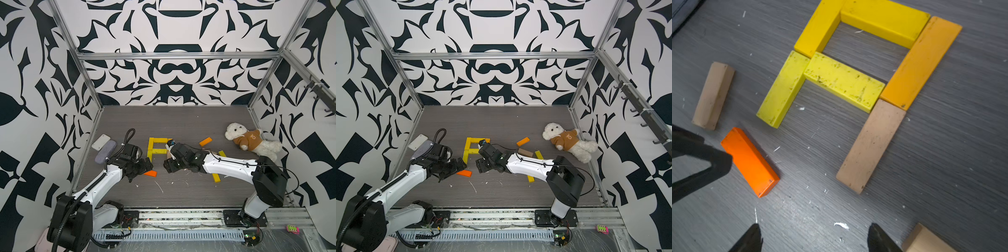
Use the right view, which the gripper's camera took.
### Give me the longest visible dimension of the tan side plank seen at (871, 146). Reply in plain English.
The longest measurement of the tan side plank seen at (871, 146) is around 8.8 cm.

### the tan side plank seen at (871, 146), width
Reply in plain English.
The estimated width of the tan side plank seen at (871, 146) is 2.9 cm.

### Please tell me the depth of the tan side plank seen at (871, 146) as seen from the camera. Reply in plain English.
The tan side plank seen at (871, 146) is at a depth of 15.7 cm.

